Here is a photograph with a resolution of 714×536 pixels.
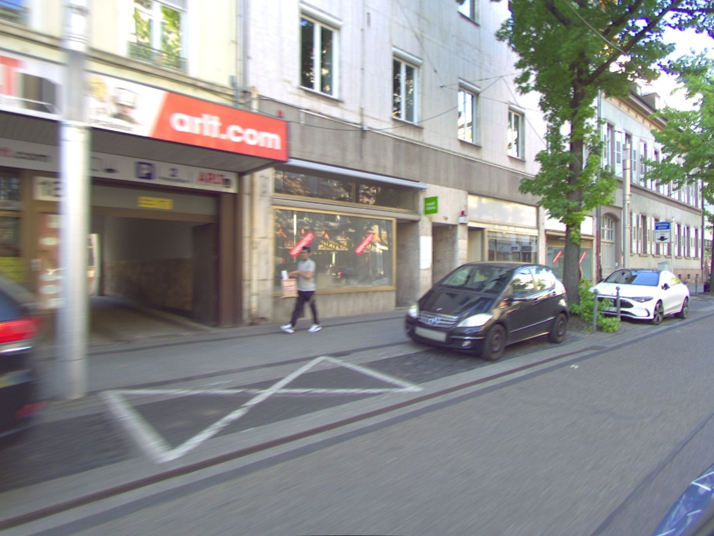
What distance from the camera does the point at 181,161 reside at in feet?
28.2

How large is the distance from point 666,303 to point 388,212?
25.5 ft

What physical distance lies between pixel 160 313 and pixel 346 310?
498cm

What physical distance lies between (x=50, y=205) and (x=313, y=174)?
269 inches

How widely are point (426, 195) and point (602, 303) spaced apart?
18.9 feet

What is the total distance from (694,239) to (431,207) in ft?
112

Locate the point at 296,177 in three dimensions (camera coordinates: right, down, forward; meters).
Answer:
(-1.82, -2.58, 13.14)

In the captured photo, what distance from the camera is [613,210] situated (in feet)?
81.5

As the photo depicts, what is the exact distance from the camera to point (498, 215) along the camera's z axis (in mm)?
16794

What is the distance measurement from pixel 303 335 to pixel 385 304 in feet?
14.4

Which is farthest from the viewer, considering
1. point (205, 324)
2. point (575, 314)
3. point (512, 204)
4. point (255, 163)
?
point (512, 204)

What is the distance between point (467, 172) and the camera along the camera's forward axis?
15.3 metres

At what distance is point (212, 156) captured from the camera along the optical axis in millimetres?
8209

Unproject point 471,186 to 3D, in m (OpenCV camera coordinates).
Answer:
(4.01, -2.73, 15.46)

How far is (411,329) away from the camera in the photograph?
815cm

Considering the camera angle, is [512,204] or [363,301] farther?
[512,204]

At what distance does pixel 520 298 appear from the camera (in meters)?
7.86

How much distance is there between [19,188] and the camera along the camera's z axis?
704cm

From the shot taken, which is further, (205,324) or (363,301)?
(363,301)

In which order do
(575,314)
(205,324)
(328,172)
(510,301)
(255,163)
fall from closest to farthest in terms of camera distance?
(510,301) → (255,163) → (205,324) → (575,314) → (328,172)

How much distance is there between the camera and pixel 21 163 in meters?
6.98

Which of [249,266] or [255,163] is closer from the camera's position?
[255,163]

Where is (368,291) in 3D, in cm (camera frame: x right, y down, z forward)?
(32, 63, 1224)
